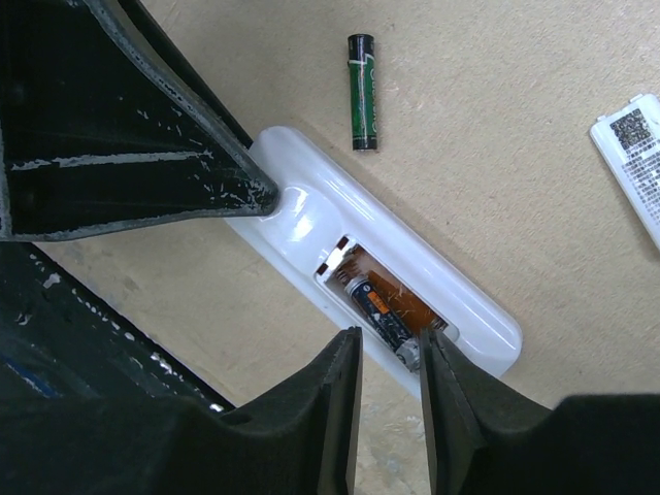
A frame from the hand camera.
Looking at this frame, how far are the fingertips from the battery seen at (362, 98)?
8.8 cm

